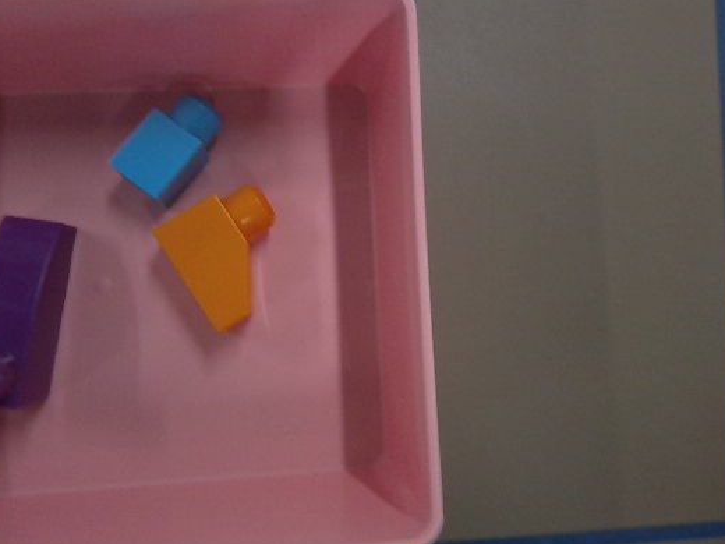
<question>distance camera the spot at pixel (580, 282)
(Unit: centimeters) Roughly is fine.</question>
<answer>Roughly 38 cm.</answer>
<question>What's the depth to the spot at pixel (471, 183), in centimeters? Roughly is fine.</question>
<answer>Roughly 38 cm.</answer>
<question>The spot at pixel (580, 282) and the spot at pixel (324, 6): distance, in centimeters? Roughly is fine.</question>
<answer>Roughly 21 cm.</answer>
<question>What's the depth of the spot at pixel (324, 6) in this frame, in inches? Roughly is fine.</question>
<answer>Roughly 11 in.</answer>
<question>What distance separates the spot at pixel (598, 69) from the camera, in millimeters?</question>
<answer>Roughly 390 mm.</answer>
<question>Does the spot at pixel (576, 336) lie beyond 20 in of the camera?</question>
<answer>No.</answer>
